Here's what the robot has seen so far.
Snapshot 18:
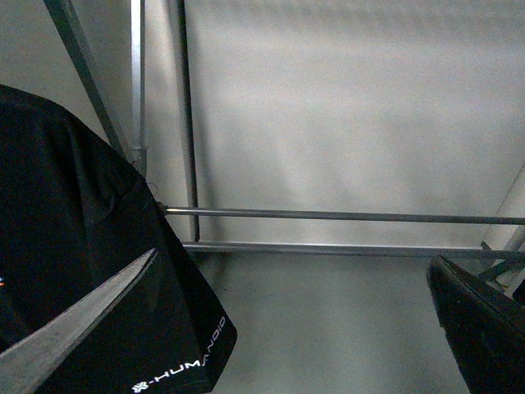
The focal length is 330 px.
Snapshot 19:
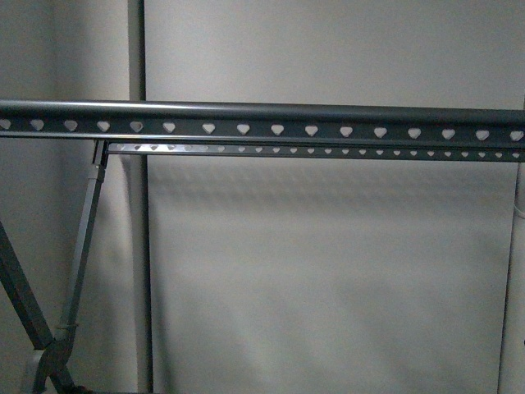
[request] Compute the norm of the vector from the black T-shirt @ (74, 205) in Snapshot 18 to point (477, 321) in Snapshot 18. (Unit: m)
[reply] 0.294
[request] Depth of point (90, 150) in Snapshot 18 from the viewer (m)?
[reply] 0.273
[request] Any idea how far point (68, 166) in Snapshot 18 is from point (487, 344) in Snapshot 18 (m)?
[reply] 0.301
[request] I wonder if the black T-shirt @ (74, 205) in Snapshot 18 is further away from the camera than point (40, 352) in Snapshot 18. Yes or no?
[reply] Yes.
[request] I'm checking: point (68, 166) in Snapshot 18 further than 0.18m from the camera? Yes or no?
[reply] Yes.
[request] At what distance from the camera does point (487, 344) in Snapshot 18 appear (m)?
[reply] 0.075
